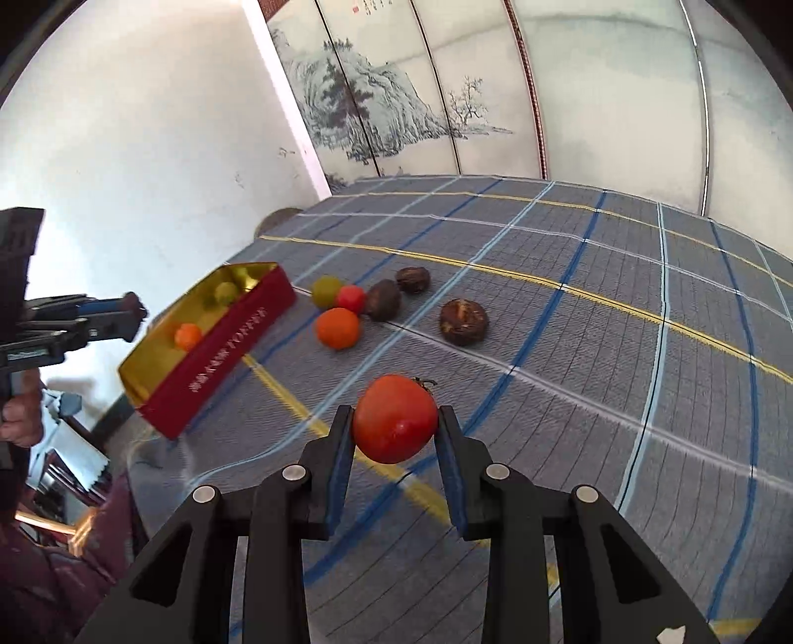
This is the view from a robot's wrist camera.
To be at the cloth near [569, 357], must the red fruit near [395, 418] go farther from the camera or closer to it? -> Farther.
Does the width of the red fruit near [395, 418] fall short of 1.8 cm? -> No.
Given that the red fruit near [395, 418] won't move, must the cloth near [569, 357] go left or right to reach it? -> Left.
